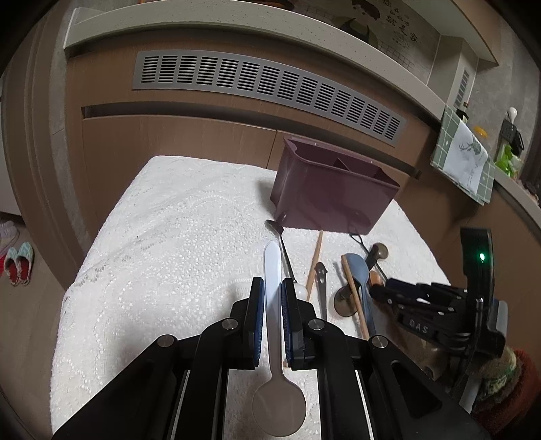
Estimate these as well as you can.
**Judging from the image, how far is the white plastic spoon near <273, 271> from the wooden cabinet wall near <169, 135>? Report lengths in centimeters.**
36.6 cm

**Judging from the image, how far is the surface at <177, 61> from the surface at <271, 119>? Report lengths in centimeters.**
22.1 cm

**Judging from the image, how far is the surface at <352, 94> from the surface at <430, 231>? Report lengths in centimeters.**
64.7 cm

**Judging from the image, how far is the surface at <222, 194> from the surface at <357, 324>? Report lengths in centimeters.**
26.3 cm

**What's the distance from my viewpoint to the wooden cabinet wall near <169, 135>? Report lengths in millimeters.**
349 mm

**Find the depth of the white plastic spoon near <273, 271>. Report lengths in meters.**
0.129 m

